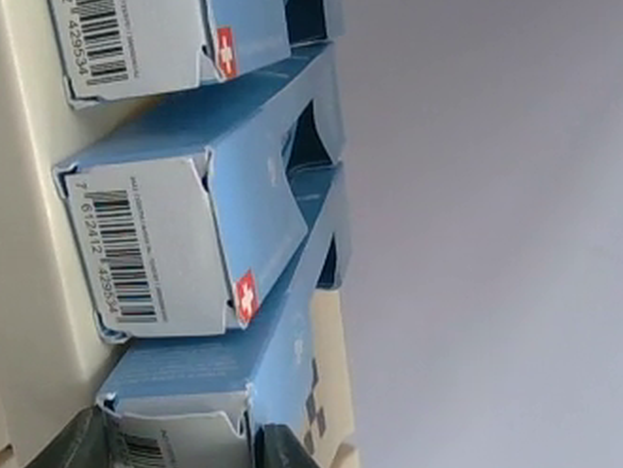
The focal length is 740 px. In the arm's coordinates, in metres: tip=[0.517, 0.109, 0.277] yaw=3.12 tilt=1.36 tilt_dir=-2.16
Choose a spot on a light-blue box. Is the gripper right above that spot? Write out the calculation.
Light-blue box: pixel (185, 216)
Going straight down, the gripper lands at: (190, 440)
Gap right in the image: about -0.018 m
Gap up in the image: about 0.042 m
Image right, in the arm's axes = (cos(yaw), sin(yaw)) = (cos(3.12), sin(3.12)) = (-1.000, 0.022)
Image up, in the arm's axes = (-sin(yaw), cos(yaw)) = (-0.022, -1.000)
Move = gap right * image right + gap up * image up = -0.018 * (-1.000, 0.022) + 0.042 * (-0.022, -1.000) = (0.017, -0.042) m
Target = tip + move = (0.517, 0.109) + (0.017, -0.042) = (0.534, 0.067) m
Length of the move = sqrt(0.017^2 + (-0.042)^2) = 0.045 m
Lined up (within 0.02 m)? 0.045 >= 0.02, so no
